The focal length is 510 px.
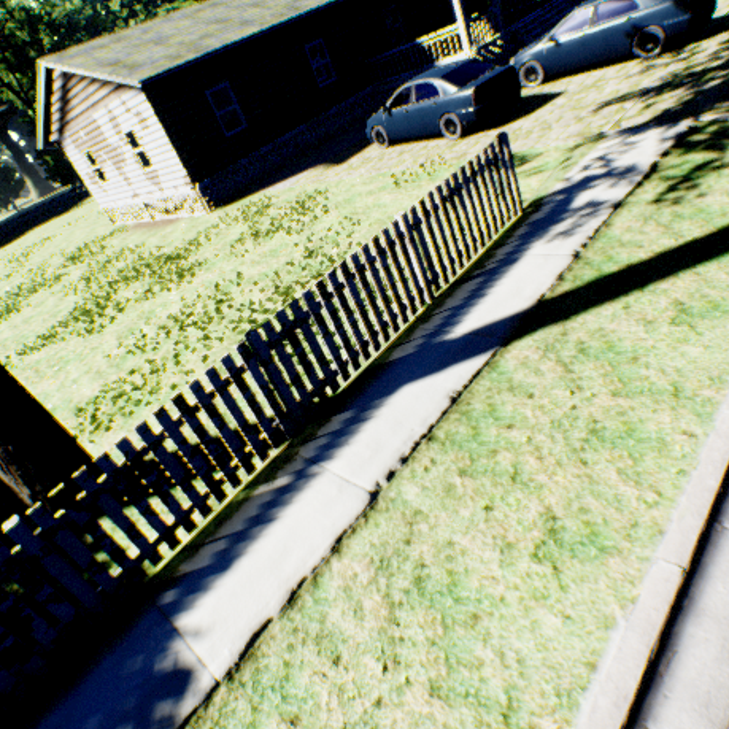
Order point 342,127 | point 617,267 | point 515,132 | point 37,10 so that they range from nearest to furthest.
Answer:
point 617,267
point 515,132
point 342,127
point 37,10

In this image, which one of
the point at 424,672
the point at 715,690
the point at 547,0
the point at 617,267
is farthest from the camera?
the point at 547,0

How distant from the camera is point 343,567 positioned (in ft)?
12.8

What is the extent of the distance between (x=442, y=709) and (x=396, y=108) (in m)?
14.5

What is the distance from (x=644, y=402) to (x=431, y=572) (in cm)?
215

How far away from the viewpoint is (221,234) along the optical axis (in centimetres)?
1449

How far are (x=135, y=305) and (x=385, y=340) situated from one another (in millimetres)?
8061

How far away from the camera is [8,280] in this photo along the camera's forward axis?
22.9 metres

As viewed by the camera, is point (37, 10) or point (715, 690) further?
point (37, 10)

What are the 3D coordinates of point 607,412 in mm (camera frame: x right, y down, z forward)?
(1929, 368, 4236)

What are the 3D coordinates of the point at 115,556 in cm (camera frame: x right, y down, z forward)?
(-216, 165, 433)

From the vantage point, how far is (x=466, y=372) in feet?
17.3

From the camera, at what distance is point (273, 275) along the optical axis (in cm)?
990

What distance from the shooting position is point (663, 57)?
12.3m

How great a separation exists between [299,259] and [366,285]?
4413 millimetres

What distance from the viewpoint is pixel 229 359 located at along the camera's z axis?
480cm

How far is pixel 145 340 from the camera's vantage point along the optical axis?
9.66 metres

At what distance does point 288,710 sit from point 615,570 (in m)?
2.18

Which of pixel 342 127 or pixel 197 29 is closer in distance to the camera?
pixel 197 29

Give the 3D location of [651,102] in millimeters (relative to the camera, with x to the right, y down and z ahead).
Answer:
(5538, -5112, 10023)

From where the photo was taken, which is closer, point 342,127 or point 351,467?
point 351,467

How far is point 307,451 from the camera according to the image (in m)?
5.14

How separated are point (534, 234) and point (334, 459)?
4.43 meters
